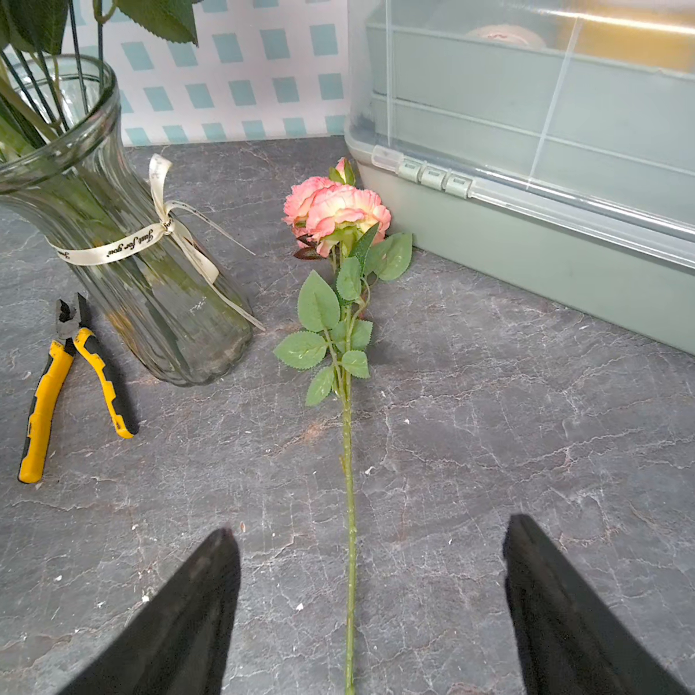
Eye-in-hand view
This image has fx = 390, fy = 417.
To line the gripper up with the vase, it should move 149 millimeters left and 63 millimeters up.
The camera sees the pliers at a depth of 375 millimeters.
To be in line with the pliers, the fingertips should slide 283 millimeters left.
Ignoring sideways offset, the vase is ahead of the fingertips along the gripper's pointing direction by 144 millimeters.
